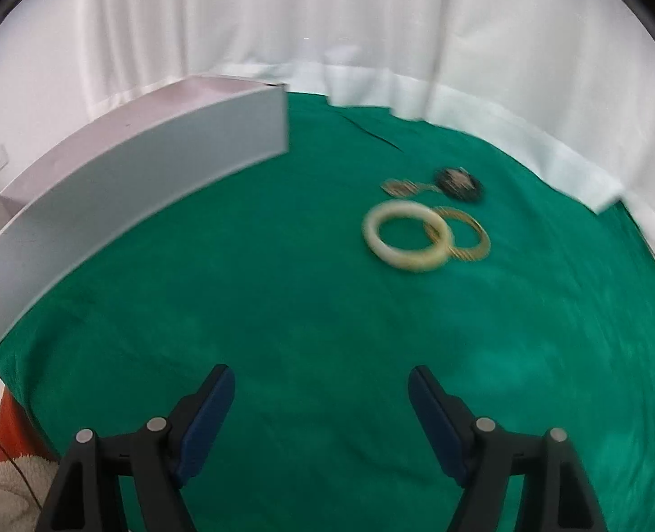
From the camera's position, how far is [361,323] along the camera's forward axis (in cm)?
19.6

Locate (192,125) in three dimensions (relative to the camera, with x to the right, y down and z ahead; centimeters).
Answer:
(-13.8, -15.0, 23.7)

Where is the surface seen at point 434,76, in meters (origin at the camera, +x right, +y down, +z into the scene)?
(0.203, -0.365, 0.408)

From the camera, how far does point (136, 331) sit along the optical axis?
180 millimetres

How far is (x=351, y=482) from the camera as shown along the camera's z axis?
0.409 feet

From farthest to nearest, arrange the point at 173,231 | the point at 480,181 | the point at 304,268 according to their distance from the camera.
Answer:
the point at 480,181
the point at 173,231
the point at 304,268

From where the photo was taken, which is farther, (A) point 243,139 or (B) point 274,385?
(A) point 243,139

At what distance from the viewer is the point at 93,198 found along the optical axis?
195mm

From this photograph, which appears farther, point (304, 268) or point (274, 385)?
point (304, 268)

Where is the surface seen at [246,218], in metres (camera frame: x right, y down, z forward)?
(-0.081, -0.048, 0.268)

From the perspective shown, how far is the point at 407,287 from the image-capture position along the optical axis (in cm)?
21.8

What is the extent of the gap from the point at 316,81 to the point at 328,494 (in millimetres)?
701

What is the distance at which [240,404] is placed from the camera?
15.4 cm

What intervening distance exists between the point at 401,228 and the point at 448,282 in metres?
0.073

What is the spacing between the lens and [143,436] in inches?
2.15

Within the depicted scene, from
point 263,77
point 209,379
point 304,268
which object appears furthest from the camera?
point 263,77

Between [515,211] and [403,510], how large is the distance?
350 mm

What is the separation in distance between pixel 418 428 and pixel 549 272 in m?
0.229

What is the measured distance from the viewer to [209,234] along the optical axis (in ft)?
0.830

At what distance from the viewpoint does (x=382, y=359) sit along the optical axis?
7.01 inches

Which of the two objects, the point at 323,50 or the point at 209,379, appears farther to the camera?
the point at 323,50

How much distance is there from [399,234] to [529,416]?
0.659ft

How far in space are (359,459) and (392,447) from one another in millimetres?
22
